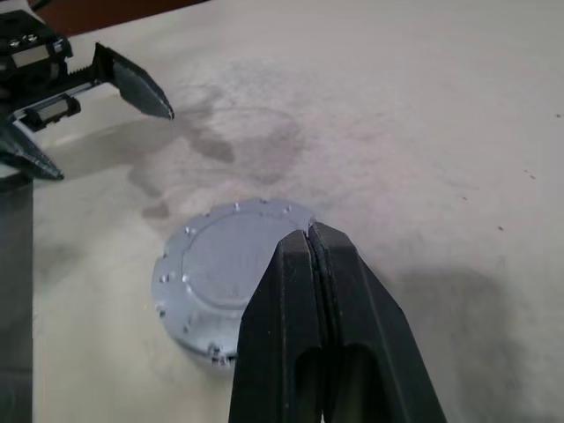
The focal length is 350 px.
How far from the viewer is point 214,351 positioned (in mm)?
144

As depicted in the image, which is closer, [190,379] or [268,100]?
[190,379]

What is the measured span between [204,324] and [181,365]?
5.6 cm

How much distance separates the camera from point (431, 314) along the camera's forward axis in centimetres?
18.3

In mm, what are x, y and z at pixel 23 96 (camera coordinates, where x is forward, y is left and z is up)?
(213, 157, 70)

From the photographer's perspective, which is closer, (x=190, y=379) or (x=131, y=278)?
(x=190, y=379)

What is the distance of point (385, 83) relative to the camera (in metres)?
0.353

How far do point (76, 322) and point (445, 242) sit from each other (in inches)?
9.15

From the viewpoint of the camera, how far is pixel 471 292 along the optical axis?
0.617 feet

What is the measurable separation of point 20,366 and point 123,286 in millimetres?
67

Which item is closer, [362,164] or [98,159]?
[362,164]

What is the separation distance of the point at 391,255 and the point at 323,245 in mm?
146

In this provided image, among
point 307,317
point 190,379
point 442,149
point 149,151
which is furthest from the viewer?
point 149,151

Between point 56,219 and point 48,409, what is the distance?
14.9 cm

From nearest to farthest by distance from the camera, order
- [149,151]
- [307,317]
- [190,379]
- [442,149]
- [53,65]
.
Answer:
[307,317]
[190,379]
[53,65]
[442,149]
[149,151]

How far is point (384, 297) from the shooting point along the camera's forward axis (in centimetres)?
6.8

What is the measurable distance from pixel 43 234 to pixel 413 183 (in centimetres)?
28.3

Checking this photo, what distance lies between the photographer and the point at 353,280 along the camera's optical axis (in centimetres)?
7.0

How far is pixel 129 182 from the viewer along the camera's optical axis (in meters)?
0.296

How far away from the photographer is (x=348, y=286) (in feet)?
0.223

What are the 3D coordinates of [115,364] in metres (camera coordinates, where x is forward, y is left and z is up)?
(0.191, 0.090, -0.085)

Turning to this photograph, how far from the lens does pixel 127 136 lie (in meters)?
0.346

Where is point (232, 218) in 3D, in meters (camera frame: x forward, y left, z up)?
(0.167, 0.021, -0.004)
